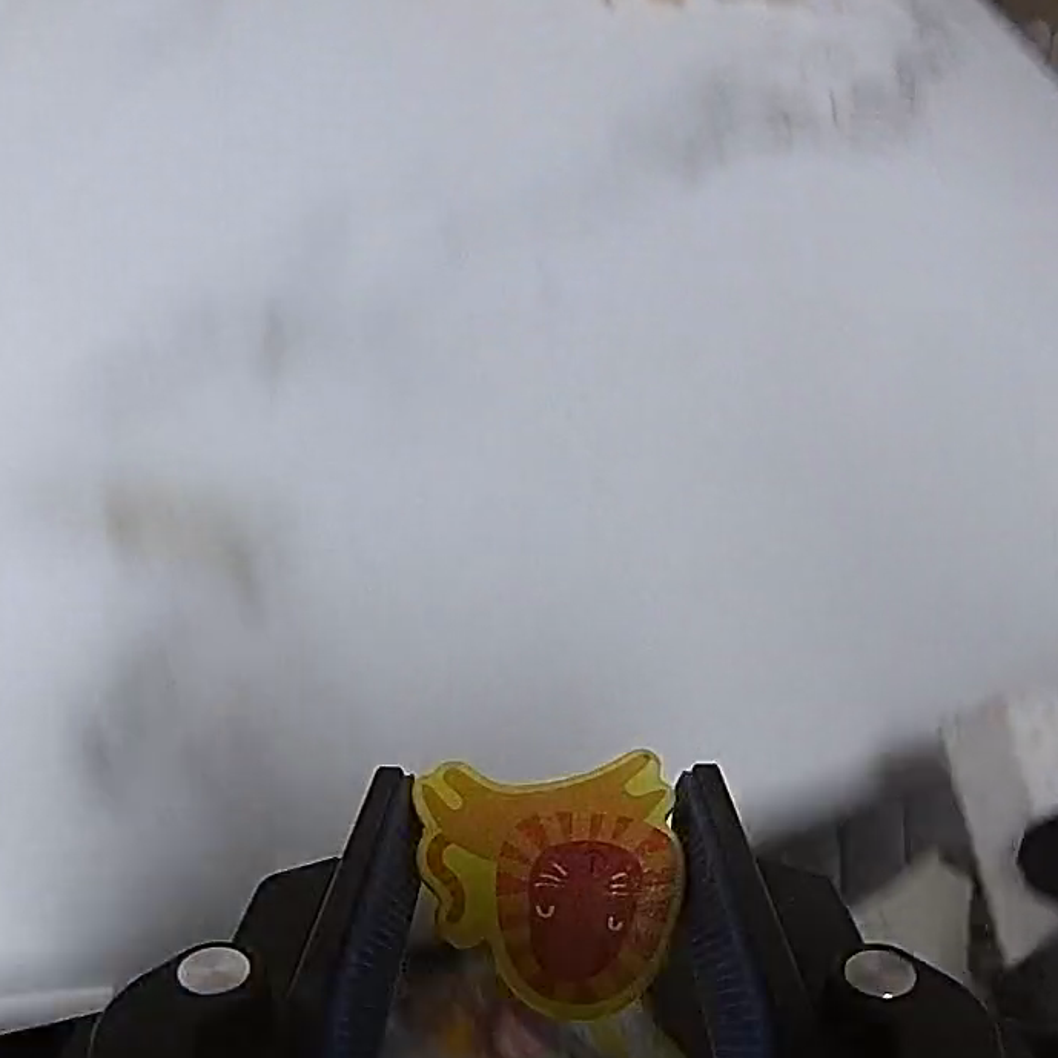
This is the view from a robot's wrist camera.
The physical width of the yellow badge near column 565, row 872 comes out to 3 centimeters.
